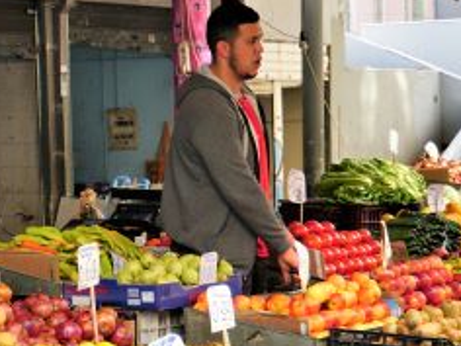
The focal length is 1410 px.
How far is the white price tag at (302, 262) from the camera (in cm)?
715.6
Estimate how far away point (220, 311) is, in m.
5.69
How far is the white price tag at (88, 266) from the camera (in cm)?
635.9
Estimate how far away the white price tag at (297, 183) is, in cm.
910.2
